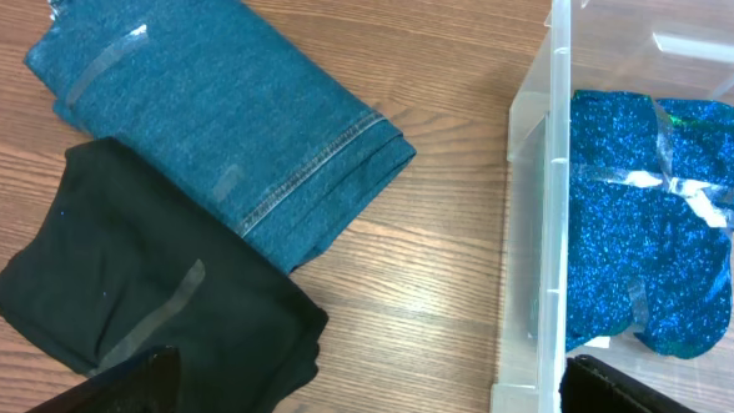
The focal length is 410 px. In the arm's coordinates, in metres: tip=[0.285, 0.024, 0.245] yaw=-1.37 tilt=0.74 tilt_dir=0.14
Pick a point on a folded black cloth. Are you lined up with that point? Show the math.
Folded black cloth: at (136, 287)
Where the gripper would land if it went straight down: (353, 348)
Error right in the image ≈ -0.164 m
Error up in the image ≈ 0.043 m
Image right, in the arm's axes = (cos(yaw), sin(yaw)) = (cos(-1.37), sin(-1.37)) = (0.199, -0.980)
Image up, in the arm's axes = (-sin(yaw), cos(yaw)) = (0.980, 0.199)
Move = error right · image right + error up · image up = -0.164 · (0.199, -0.980) + 0.043 · (0.980, 0.199) = (0.010, 0.169) m
New position = tip + move = (0.285, 0.024) + (0.010, 0.169) = (0.295, 0.193) m
Length of the move = √(0.010² + 0.169²) = 0.169 m
Lined up (within 0.02 m)? 0.169 ≥ 0.02, so no
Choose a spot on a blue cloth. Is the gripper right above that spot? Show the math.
Blue cloth: at (655, 225)
Where the gripper would land if it went straight down: (353, 348)
Error right in the image ≈ 0.238 m
Error up in the image ≈ 0.098 m
Image right, in the arm's axes = (cos(yaw), sin(yaw)) = (cos(-1.37), sin(-1.37)) = (0.199, -0.980)
Image up, in the arm's axes = (-sin(yaw), cos(yaw)) = (0.980, 0.199)
Move = error right · image right + error up · image up = 0.238 · (0.199, -0.980) + 0.098 · (0.980, 0.199) = (0.143, -0.214) m
New position = tip + move = (0.285, 0.024) + (0.143, -0.214) = (0.428, -0.190) m
Length of the move = √(0.143² + (-0.214)²) = 0.257 m
Lined up (within 0.02 m)? 0.257 ≥ 0.02, so no
